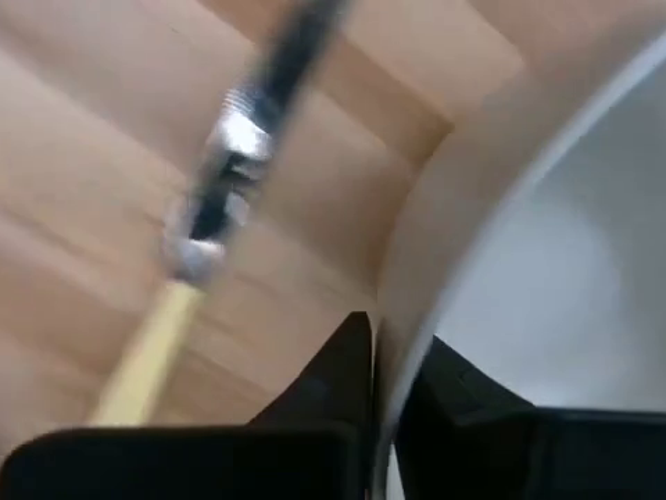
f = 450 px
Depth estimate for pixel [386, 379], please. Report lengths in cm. Pixel [386, 379] sits about 8.0 cm away.
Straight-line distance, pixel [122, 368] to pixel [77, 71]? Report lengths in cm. They're about 10.6 cm apart.
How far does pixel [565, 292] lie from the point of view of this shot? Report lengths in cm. The camera is 16.0 cm from pixel [565, 292].
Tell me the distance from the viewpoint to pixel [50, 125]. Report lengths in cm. 13.8 cm, roughly.
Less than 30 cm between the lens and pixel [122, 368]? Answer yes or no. Yes.
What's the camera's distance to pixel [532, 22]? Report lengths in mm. Maybe 133 mm.
